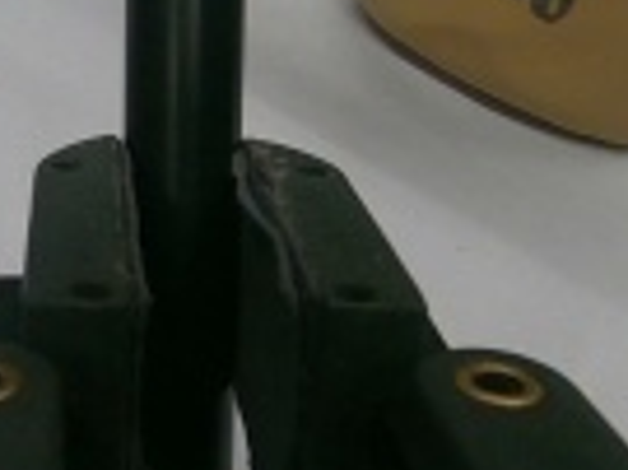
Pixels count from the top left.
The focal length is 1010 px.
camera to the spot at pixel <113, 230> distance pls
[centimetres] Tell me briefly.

The spot at pixel <113, 230> lies at roughly 7.8 centimetres from the camera.

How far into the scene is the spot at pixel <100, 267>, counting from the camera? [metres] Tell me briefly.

In camera coordinates, the spot at pixel <100, 267> has a depth of 0.074 metres.

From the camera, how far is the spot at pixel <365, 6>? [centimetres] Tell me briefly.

The spot at pixel <365, 6> appears at a camera distance of 22.5 centimetres.

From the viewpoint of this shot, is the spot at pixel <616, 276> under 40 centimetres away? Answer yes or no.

Yes

